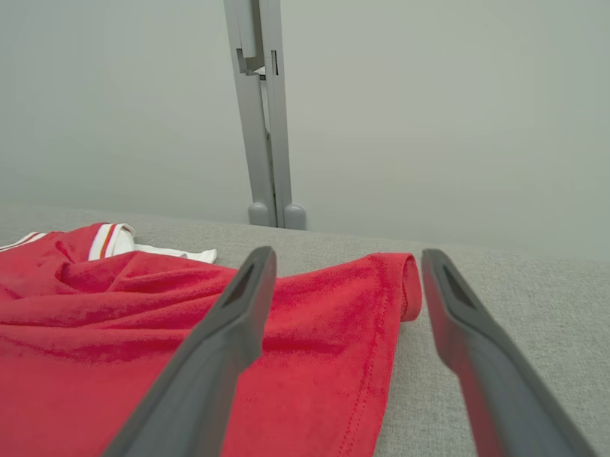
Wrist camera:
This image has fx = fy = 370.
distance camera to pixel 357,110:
58.0 cm
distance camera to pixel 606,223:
58.3 cm
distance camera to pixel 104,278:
25.2 cm
